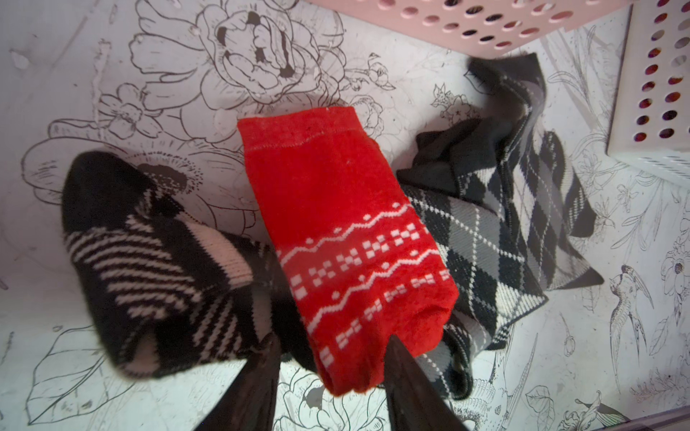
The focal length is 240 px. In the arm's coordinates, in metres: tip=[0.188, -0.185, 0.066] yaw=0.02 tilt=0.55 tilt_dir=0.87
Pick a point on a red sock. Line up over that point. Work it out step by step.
Red sock: pixel (372, 284)
Spot straight below the gripper: (333, 347)
Offset right in the image ~ 0.022 m
Offset up in the image ~ 0.018 m
Image right, in the arm's axes = (cos(yaw), sin(yaw)) = (cos(0.02), sin(0.02)) = (1.000, 0.020)
Image up, in the arm's axes = (-sin(yaw), cos(yaw)) = (-0.020, 1.000)
Move = offset right * image right + offset up * image up = 0.022 * (1.000, 0.020) + 0.018 * (-0.020, 1.000) = (0.022, 0.018) m
Goal = tip + move = (0.188, -0.185) + (0.022, 0.018) = (0.210, -0.167) m
Length of the move = sqrt(0.022**2 + 0.018**2) = 0.028 m
Already lined up (within 0.02 m)? 0.028 >= 0.02, so no
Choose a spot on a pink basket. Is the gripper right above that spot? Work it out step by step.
Pink basket: pixel (482, 29)
Spot straight below the gripper: (333, 347)
Offset right in the image ~ 0.104 m
Offset up in the image ~ 0.148 m
Image right, in the arm's axes = (cos(yaw), sin(yaw)) = (cos(0.02), sin(0.02)) = (1.000, 0.020)
Image up, in the arm's axes = (-sin(yaw), cos(yaw)) = (-0.020, 1.000)
Move = offset right * image right + offset up * image up = 0.104 * (1.000, 0.020) + 0.148 * (-0.020, 1.000) = (0.101, 0.150) m
Goal = tip + move = (0.188, -0.185) + (0.101, 0.150) = (0.289, -0.035) m
Length of the move = sqrt(0.101**2 + 0.150**2) = 0.181 m
Lined up (within 0.02 m)? 0.181 >= 0.02, so no
